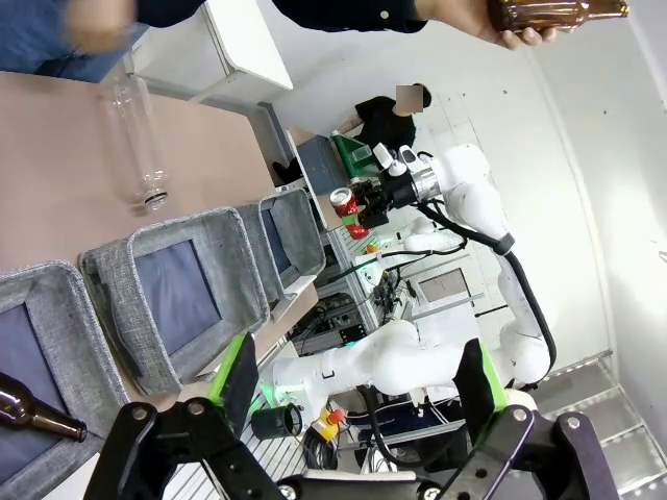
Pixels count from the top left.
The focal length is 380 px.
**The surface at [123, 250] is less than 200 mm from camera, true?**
No

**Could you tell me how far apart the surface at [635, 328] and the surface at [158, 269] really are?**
3506 mm

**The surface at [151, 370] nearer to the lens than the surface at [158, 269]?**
Yes

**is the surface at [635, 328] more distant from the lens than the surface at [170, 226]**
Yes

